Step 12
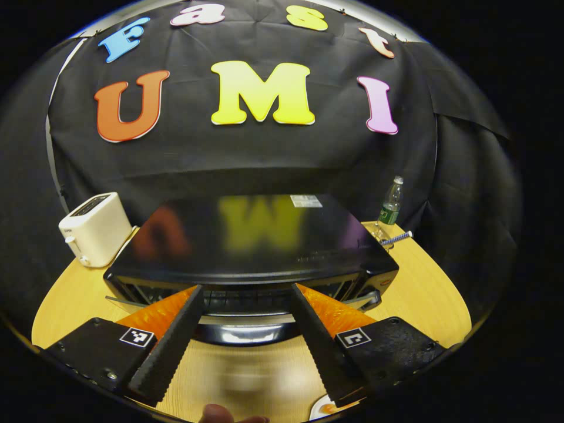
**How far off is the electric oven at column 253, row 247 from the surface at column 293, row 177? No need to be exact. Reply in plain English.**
Taking depth into account, the surface at column 293, row 177 and the electric oven at column 253, row 247 are 44 cm apart.

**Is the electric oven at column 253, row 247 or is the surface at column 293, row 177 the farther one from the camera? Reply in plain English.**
Of the electric oven at column 253, row 247 and the surface at column 293, row 177, the more remote from the camera is the surface at column 293, row 177.

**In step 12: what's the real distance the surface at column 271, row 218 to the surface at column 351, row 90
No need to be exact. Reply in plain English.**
Measured in 3D, the distance from the surface at column 271, row 218 to the surface at column 351, row 90 is 62 cm.

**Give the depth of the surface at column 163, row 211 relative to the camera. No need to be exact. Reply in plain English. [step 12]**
In camera coordinates, the surface at column 163, row 211 has a depth of 24 cm.

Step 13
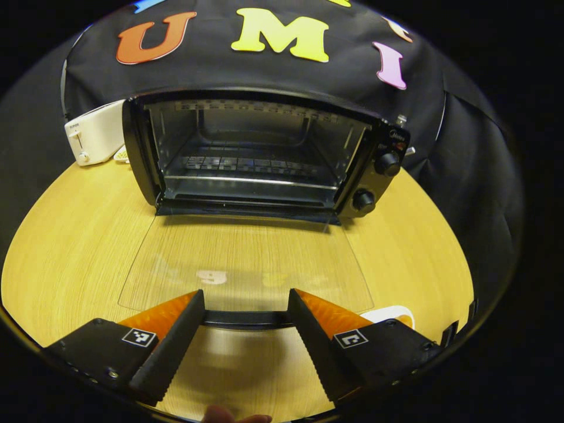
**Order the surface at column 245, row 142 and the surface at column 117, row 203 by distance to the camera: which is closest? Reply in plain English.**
Between the surface at column 117, row 203 and the surface at column 245, row 142, the nearer to the camera turns out to be the surface at column 117, row 203.

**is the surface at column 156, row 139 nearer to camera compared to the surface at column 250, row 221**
Yes

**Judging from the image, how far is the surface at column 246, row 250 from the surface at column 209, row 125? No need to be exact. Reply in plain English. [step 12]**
The estimated distance from the surface at column 209, row 125 to the surface at column 246, row 250 is 48 cm.

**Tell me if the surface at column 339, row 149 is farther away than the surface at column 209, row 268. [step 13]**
Yes

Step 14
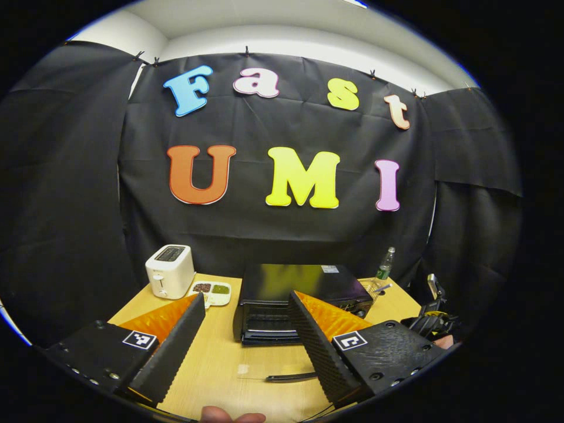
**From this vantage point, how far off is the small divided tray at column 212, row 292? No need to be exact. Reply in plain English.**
In camera coordinates, the small divided tray at column 212, row 292 has a depth of 55 cm.

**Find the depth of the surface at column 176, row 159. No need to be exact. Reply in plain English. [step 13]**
The distance between the camera and the surface at column 176, row 159 comes out to 22 cm.

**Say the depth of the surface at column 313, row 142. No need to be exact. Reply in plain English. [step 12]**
The distance between the camera and the surface at column 313, row 142 comes out to 56 cm.

